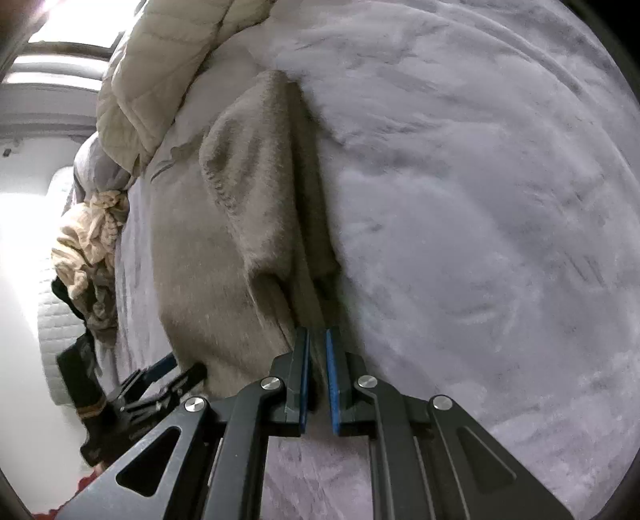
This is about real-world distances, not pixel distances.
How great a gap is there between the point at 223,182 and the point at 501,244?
0.183 meters

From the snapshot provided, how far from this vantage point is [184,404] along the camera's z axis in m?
0.062

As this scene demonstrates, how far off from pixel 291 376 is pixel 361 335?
0.061 meters

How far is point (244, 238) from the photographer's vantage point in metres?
0.148

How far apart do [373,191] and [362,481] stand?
191 mm

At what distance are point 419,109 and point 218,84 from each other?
27.6 cm

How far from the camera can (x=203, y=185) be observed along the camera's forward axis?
208mm

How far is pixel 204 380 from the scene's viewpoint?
0.200 meters

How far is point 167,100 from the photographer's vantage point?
281 millimetres

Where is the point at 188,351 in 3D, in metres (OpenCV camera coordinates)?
(-0.119, 0.075, 0.202)

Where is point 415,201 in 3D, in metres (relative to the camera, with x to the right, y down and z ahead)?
(0.050, -0.035, 0.116)

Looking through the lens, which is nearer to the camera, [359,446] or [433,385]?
[433,385]

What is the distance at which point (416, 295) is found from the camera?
113 millimetres

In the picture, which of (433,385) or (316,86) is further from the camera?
(316,86)

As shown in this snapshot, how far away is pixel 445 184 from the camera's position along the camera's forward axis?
0.341 feet

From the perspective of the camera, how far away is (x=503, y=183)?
8.2 centimetres
